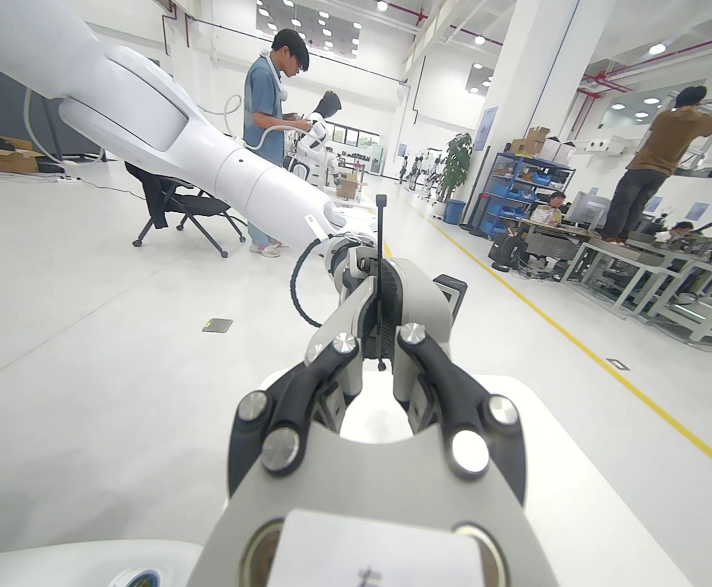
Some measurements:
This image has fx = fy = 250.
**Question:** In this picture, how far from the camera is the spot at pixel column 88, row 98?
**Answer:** 26 centimetres

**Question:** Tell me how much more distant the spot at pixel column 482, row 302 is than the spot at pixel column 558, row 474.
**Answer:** 207 centimetres

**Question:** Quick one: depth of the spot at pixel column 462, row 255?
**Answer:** 377 centimetres

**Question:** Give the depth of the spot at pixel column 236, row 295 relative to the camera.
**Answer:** 176 centimetres

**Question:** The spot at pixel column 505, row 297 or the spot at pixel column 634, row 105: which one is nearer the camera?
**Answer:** the spot at pixel column 505, row 297

